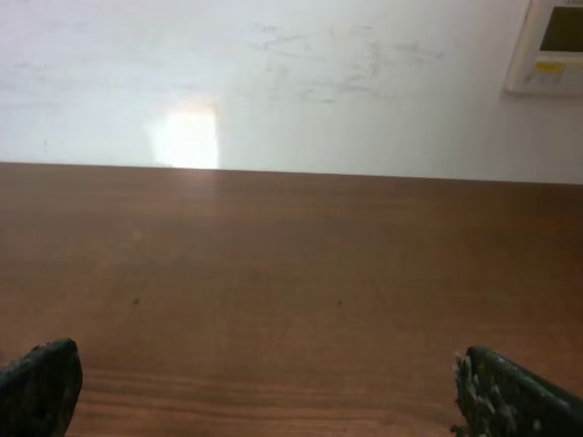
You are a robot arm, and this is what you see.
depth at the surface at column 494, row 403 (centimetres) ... 8.2
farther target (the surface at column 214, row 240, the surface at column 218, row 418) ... surface at column 214, row 240
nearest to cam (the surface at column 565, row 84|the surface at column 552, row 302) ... surface at column 552, row 302
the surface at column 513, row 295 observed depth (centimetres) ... 39.2
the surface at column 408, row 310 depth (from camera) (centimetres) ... 36.4
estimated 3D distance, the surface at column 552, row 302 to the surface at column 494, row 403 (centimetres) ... 37.1
